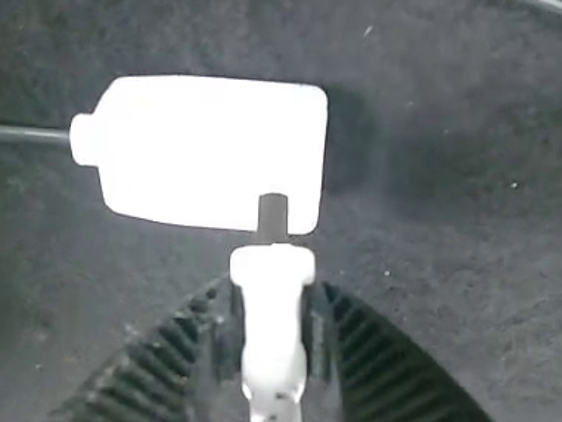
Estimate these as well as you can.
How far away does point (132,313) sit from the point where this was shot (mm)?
Around 201 millimeters
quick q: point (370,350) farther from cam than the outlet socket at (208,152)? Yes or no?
No
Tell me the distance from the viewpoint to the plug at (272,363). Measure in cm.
Around 12.5 centimeters
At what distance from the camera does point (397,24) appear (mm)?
Around 138 millimeters
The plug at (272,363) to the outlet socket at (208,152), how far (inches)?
Around 1.7 inches
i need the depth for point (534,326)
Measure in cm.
Around 18.7 centimeters
